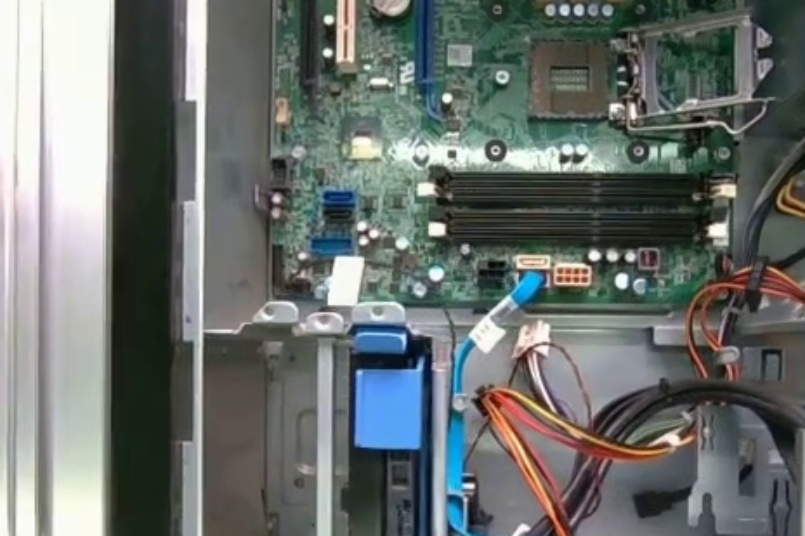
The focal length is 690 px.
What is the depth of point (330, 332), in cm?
22.7
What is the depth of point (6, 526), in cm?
39.6
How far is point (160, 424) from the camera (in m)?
0.21
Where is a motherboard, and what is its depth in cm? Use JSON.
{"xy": [495, 98], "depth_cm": 36.8}
